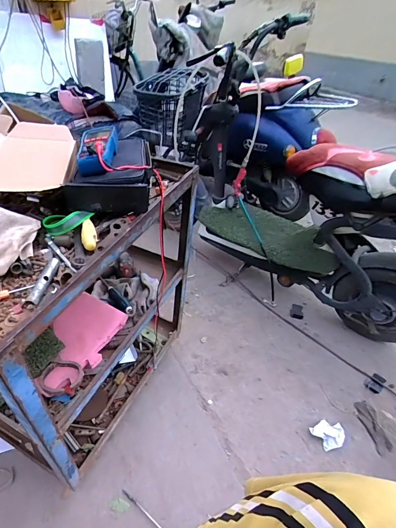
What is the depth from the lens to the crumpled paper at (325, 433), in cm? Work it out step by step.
Edge pixels: (320, 420), (338, 448)
True span parallel to the image plane ~ 11.7 cm
Span in pixels = sqrt((338 - 320)**2 + (448 - 420)**2) = 33 px
Focal length ~ 320 px
Distance = focal length * true span / span in pixels = 320 * 11.7 / 33 = 113.5 cm
